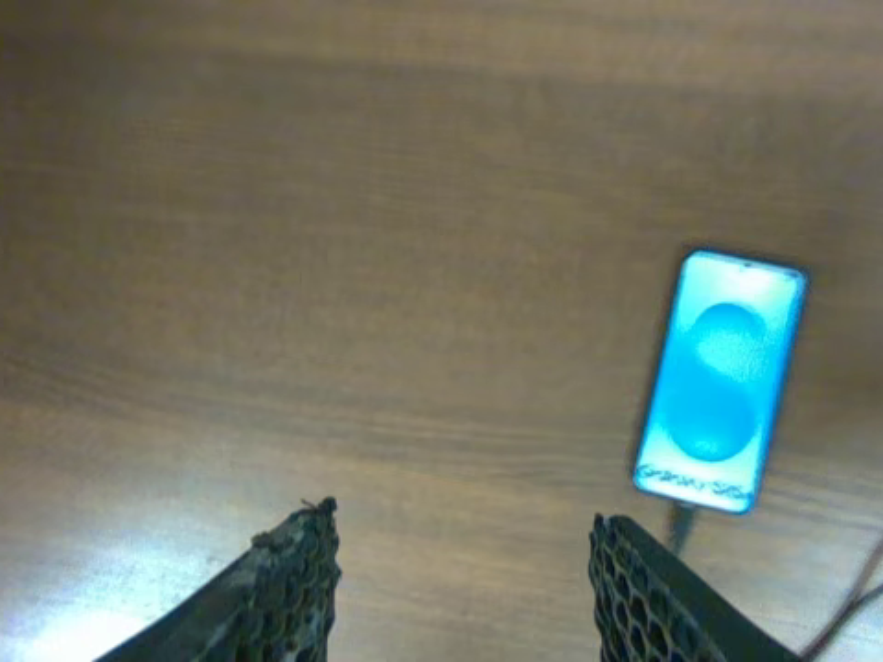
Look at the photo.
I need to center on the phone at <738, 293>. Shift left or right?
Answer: right
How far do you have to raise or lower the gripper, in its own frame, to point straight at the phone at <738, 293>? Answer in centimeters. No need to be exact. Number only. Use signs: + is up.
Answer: -7
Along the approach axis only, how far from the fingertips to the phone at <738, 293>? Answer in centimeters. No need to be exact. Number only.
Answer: 28
